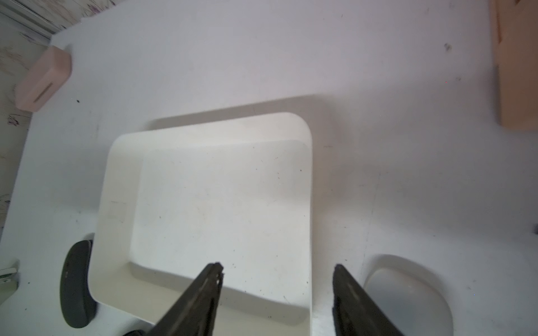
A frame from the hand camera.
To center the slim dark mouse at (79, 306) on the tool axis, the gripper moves 0.266 m left and 0.190 m down.
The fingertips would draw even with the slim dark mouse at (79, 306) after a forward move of 0.089 m.
